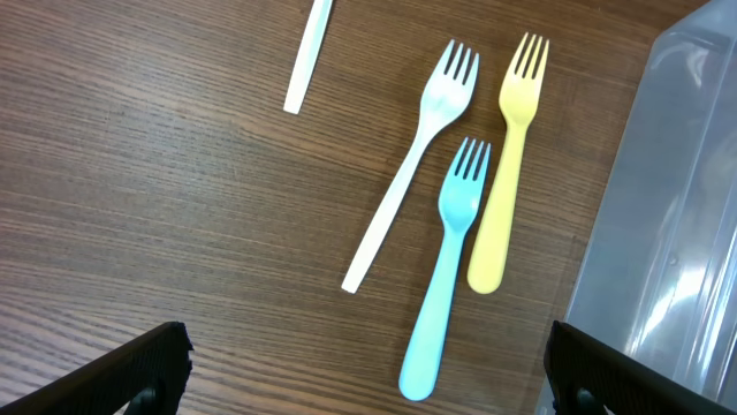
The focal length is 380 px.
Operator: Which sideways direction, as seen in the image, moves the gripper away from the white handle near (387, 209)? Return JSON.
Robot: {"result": "left"}
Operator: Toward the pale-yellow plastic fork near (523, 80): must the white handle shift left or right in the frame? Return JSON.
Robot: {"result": "right"}
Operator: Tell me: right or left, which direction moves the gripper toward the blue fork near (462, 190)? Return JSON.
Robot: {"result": "right"}
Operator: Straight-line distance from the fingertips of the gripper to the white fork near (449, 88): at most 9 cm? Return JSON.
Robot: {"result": false}
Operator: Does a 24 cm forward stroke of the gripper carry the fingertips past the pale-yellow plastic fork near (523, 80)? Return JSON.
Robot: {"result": true}
